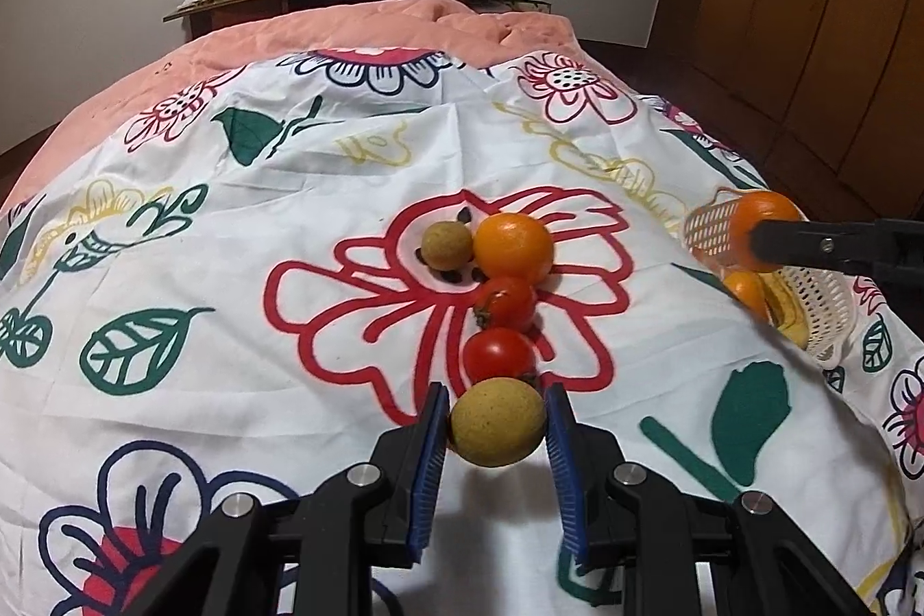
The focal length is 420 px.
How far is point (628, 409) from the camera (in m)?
0.16
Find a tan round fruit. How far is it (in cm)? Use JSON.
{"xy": [497, 423], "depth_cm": 10.8}
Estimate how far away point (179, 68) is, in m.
0.73
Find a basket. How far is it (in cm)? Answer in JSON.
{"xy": [818, 300], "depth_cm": 32.3}
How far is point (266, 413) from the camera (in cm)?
13.2
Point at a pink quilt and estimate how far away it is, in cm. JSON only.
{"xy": [388, 22], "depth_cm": 71.0}
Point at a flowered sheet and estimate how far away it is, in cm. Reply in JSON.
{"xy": [223, 253], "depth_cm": 18.9}
